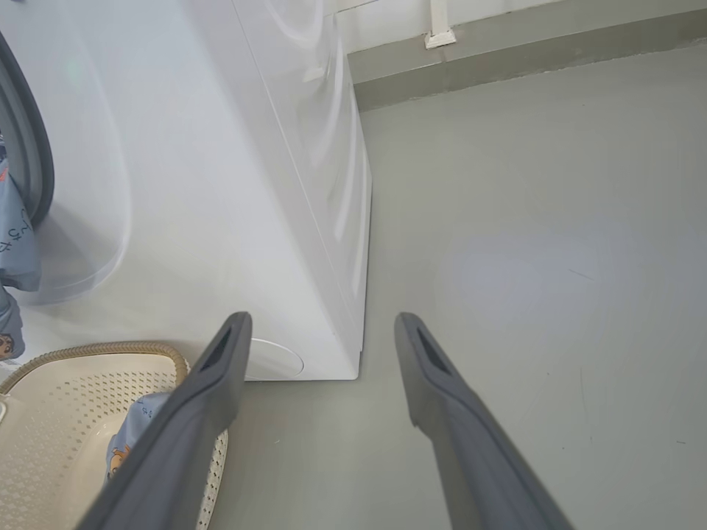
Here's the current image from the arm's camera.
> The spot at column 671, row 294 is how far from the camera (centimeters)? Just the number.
42.9
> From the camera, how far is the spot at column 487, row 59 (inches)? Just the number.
31.0
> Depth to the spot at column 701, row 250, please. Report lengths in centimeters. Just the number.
45.4
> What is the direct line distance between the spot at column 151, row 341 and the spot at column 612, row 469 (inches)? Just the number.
18.3
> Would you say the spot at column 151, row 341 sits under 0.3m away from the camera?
No
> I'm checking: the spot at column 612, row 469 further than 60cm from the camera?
No
